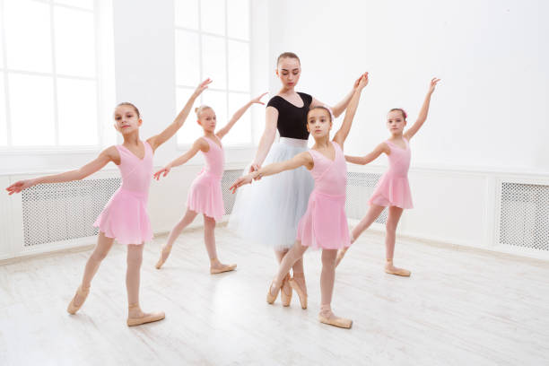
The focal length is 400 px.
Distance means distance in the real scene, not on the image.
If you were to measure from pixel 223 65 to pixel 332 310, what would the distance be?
326 cm

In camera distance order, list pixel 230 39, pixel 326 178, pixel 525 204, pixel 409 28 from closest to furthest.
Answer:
pixel 326 178, pixel 525 204, pixel 409 28, pixel 230 39

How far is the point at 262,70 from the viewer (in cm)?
476

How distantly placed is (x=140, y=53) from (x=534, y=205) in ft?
11.3

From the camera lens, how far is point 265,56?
4.70m

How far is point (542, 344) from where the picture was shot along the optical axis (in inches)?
71.2

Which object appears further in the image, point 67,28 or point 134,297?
point 67,28

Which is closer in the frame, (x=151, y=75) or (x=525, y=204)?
(x=525, y=204)

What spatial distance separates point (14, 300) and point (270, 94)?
10.9 ft

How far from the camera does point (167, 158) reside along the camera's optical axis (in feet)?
12.6

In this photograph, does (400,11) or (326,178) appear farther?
(400,11)

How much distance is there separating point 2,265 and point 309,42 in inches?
139

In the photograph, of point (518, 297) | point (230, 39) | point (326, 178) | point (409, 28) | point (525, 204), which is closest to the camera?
point (326, 178)

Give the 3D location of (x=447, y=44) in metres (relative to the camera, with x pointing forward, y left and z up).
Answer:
(3.43, -1.47, 1.18)

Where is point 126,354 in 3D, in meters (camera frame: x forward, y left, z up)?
(1.72, 0.63, -0.73)

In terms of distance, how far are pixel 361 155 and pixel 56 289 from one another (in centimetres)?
286

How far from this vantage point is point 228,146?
4.55 meters

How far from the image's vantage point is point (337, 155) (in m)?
1.92

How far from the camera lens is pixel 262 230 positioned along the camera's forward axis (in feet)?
6.82

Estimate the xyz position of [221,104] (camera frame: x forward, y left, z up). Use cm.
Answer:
(458, 61, 89)

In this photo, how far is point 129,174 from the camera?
1.90 m

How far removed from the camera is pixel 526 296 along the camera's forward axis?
7.73 feet

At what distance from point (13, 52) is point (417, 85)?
3.39m
